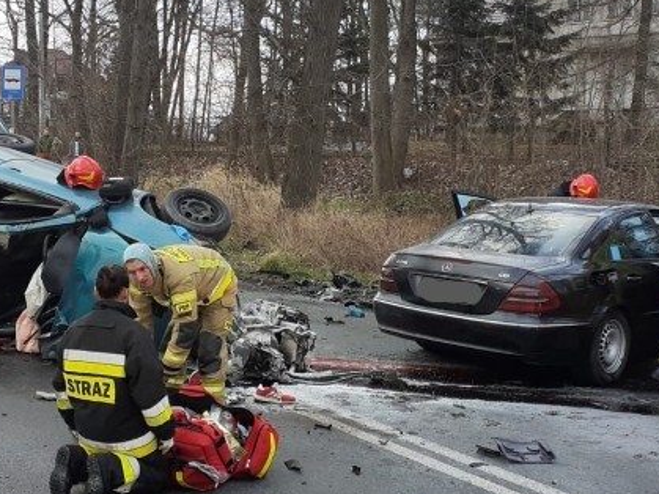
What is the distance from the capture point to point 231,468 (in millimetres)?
5328

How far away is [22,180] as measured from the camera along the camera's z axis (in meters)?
8.07

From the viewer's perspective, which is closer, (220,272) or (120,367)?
(120,367)

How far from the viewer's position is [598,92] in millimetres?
19214

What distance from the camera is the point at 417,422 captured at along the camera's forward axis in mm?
6704

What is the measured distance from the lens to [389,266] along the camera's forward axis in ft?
27.7

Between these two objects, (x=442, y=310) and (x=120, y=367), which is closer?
(x=120, y=367)

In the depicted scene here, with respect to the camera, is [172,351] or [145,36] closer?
[172,351]

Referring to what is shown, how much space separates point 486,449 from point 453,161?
15.3 metres

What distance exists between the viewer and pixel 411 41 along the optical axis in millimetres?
24346

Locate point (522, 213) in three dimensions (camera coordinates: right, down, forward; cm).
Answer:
(163, -28, 867)

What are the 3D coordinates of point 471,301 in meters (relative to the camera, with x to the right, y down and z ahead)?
(1.08, 0.42, 7.82)

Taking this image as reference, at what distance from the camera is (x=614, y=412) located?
7367 millimetres

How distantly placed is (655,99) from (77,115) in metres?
12.0

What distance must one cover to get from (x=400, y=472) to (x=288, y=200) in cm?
1107

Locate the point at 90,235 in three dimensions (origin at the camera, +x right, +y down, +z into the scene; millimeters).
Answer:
(-1799, -90, 7392)

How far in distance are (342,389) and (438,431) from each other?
1.23m

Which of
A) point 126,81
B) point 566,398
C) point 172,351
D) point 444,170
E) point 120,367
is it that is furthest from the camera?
point 444,170

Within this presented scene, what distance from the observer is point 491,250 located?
26.8ft

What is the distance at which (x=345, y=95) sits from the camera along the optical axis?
3056cm

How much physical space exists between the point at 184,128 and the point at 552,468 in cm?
2909

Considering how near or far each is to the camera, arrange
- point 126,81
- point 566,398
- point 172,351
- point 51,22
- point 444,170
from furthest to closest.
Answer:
point 51,22 → point 444,170 → point 126,81 → point 566,398 → point 172,351

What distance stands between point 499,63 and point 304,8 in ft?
18.6
